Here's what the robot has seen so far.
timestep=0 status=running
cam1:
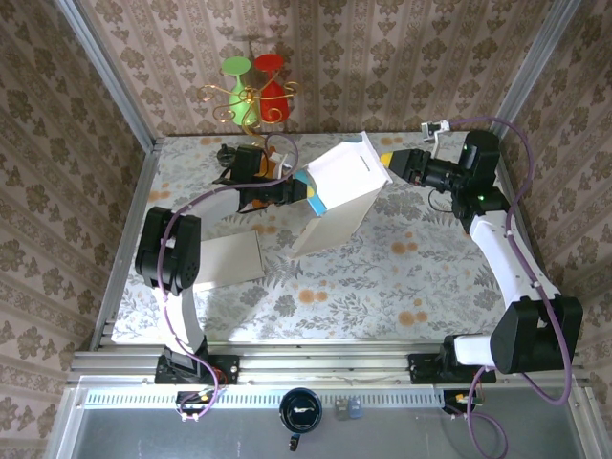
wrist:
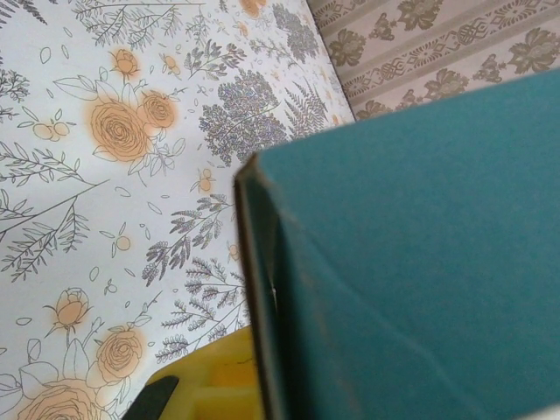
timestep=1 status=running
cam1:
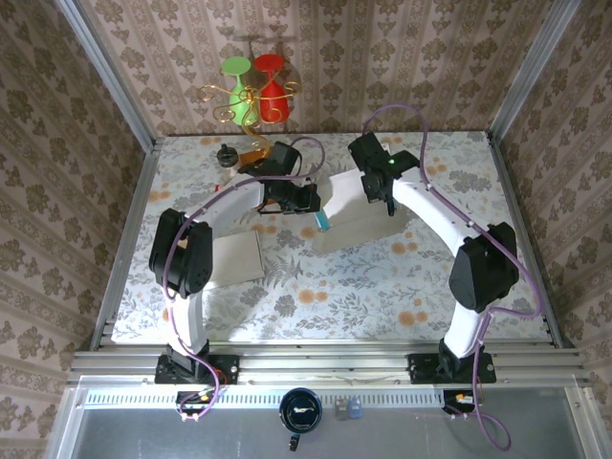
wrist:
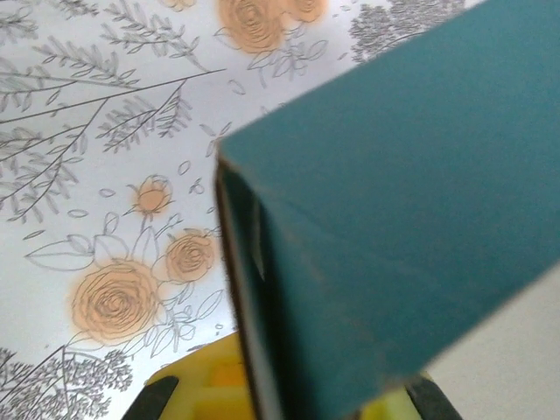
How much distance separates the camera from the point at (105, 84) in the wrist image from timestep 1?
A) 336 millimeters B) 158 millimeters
B
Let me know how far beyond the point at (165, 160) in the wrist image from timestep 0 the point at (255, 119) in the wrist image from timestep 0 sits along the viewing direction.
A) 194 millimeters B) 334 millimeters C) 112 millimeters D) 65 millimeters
C
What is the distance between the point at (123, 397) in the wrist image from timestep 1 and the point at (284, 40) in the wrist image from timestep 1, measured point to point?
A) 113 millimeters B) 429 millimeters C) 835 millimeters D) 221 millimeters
D
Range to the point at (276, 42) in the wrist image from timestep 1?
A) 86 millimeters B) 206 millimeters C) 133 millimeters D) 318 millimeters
B
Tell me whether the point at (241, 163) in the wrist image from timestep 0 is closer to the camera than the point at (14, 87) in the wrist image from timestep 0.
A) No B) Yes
A
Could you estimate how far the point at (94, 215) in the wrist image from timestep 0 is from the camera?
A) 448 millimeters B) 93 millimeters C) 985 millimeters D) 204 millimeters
D
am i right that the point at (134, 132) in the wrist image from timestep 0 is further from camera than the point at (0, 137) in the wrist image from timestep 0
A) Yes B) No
A
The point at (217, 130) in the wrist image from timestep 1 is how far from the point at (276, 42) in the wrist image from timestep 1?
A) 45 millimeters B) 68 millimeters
B
